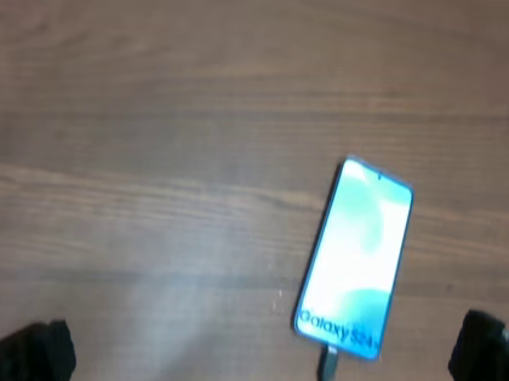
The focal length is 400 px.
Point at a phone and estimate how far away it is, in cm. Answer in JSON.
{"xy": [343, 305], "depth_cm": 30.9}
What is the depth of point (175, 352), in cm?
27.3
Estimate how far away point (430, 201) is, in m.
0.372
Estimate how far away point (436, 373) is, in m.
0.328
